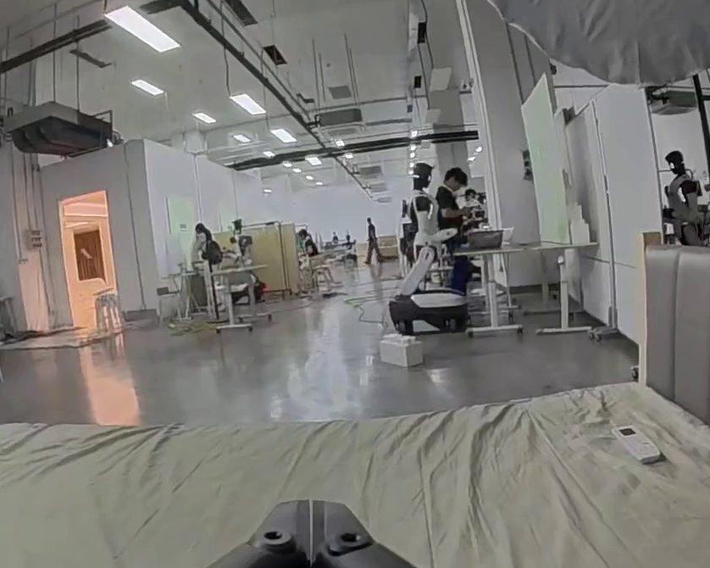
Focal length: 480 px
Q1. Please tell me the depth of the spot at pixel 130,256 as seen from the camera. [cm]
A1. ~703.0 centimeters

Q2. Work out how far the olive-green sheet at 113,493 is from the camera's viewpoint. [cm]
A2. ~81.2 centimeters

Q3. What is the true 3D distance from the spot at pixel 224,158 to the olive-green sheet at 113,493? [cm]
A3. ~789.2 centimeters

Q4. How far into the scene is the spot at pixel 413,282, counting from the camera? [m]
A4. ~4.387 meters

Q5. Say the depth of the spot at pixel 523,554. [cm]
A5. ~56.4 centimeters

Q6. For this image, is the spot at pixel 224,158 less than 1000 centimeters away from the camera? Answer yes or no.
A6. Yes

